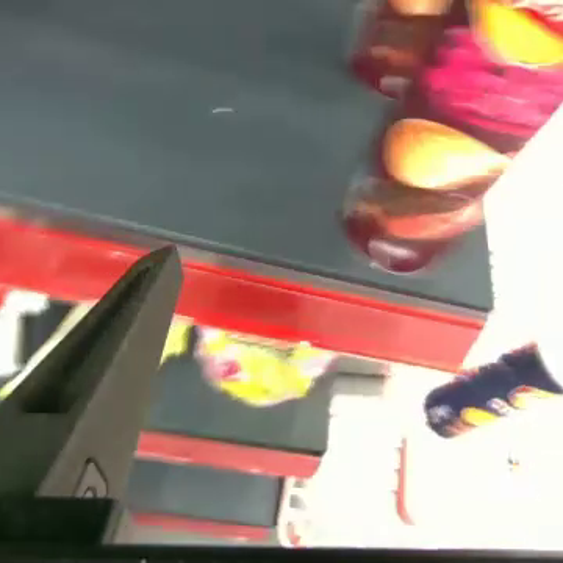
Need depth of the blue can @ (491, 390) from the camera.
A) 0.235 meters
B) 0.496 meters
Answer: B
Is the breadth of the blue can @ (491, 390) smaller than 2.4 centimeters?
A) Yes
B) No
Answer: B
